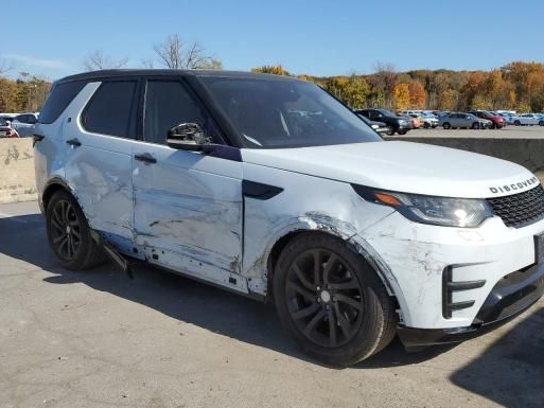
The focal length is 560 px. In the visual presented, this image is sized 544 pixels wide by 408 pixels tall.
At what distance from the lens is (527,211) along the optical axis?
330 cm

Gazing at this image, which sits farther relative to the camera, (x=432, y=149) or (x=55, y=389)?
(x=432, y=149)

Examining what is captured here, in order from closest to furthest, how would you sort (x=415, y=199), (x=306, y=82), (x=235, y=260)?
(x=415, y=199), (x=235, y=260), (x=306, y=82)

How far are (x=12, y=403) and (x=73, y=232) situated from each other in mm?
2444

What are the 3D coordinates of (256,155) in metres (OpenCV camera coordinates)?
(-0.10, -0.31, 3.62)

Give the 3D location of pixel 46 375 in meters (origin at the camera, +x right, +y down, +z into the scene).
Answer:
(-1.34, 1.02, 3.37)

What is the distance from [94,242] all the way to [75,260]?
15.0 inches

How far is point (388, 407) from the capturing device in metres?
2.95

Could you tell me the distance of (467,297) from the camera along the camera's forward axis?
2.96 metres

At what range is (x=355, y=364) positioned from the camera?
343cm

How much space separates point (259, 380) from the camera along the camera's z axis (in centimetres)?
326

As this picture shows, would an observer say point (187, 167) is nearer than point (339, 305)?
No

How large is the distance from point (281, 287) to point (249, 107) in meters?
1.40

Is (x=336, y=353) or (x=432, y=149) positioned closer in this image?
(x=336, y=353)

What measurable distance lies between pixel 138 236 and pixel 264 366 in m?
1.63

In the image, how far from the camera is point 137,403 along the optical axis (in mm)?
3020

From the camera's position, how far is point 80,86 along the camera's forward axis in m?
5.43

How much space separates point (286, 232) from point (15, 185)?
7.61 meters

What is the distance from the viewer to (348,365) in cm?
334

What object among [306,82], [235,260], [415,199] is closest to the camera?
[415,199]

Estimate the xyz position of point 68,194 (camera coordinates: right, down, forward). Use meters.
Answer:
(-1.89, -0.09, 5.31)

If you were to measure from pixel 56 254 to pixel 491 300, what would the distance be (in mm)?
4198

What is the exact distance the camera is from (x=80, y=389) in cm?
319
